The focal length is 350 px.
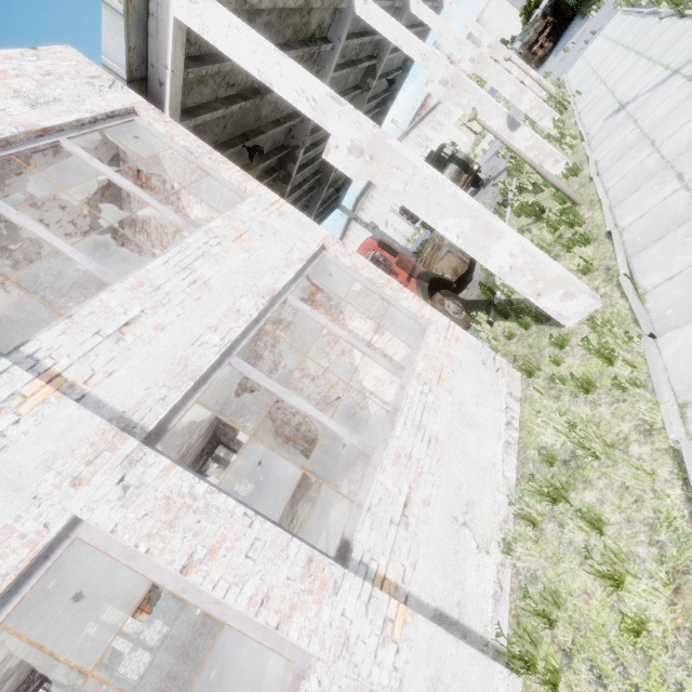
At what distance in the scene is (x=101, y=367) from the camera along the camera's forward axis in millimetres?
3193

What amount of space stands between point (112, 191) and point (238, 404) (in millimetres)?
6409

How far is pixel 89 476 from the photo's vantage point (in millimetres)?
2590

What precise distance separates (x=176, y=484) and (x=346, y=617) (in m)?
1.77

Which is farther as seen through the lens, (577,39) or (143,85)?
(577,39)

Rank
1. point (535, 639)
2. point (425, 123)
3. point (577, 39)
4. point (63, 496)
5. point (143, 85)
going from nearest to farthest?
point (63, 496), point (535, 639), point (143, 85), point (577, 39), point (425, 123)

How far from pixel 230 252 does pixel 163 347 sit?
168 centimetres

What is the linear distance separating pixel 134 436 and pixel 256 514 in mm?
1299

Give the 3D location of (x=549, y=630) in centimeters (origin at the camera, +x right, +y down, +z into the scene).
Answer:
(192, 268, 325)

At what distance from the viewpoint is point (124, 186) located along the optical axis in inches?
179

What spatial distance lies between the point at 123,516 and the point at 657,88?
513 inches

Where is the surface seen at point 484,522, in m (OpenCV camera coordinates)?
(1.67, 2.13, 4.16)

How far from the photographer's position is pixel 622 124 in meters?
8.78

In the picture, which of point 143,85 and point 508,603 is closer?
point 508,603

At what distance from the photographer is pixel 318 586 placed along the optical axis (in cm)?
288

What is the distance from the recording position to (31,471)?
2.46 m

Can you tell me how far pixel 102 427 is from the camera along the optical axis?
2783 mm

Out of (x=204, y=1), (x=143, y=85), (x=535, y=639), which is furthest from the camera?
(x=143, y=85)

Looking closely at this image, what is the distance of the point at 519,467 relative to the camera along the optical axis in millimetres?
4820

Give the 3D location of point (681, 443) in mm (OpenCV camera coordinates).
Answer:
(2987, 871, 3078)

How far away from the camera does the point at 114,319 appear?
347 centimetres

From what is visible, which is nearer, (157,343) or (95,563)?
(157,343)

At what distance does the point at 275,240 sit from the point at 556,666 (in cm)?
562
